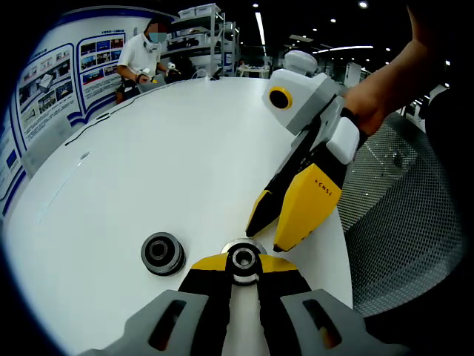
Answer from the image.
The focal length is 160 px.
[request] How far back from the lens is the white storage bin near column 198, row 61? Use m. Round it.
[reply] About 1.88 m
